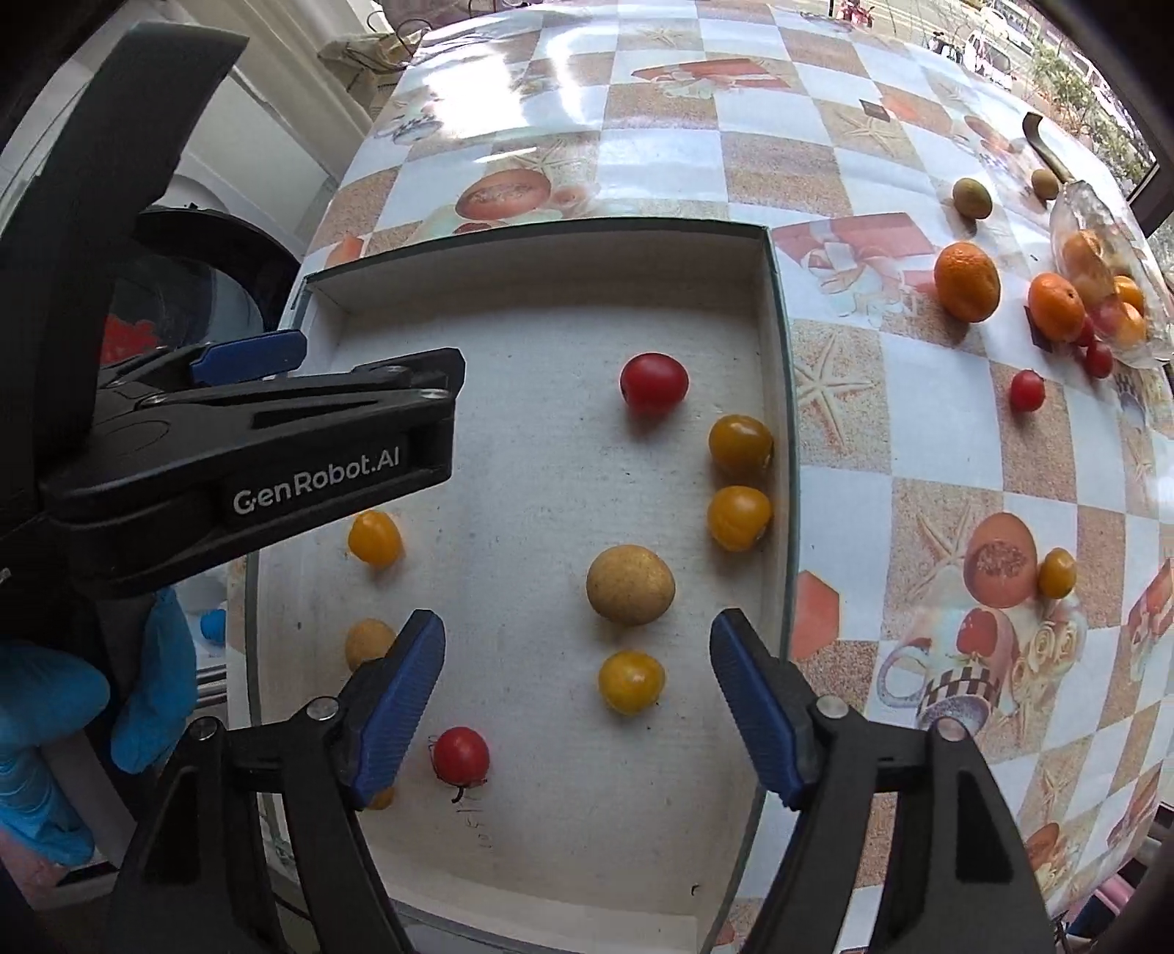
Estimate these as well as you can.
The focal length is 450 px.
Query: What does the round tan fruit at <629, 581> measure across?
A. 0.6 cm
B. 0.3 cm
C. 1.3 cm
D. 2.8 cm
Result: D. 2.8 cm
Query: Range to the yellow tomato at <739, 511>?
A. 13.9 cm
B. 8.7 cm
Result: A. 13.9 cm
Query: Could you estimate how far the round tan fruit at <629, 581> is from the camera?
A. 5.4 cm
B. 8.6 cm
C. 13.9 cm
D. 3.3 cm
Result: C. 13.9 cm
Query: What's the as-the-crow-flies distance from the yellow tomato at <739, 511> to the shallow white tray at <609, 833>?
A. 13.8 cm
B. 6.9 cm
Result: A. 13.8 cm
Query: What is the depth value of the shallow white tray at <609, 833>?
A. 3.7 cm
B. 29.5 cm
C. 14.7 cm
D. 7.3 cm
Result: C. 14.7 cm
